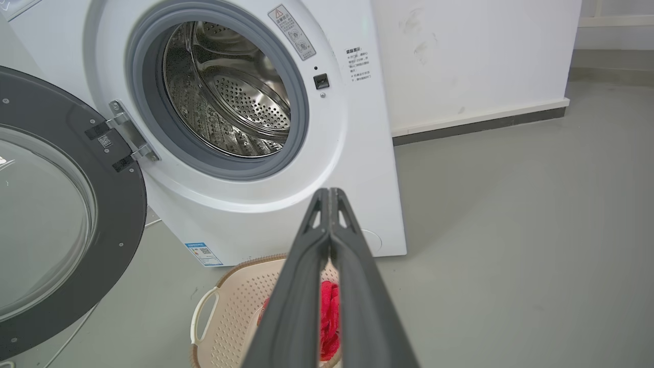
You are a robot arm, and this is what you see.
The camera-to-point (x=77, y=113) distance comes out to 434 mm.
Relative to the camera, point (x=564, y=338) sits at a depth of 442 mm.
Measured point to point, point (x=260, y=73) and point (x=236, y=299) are 652 mm apart.
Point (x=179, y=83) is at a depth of 729 mm.
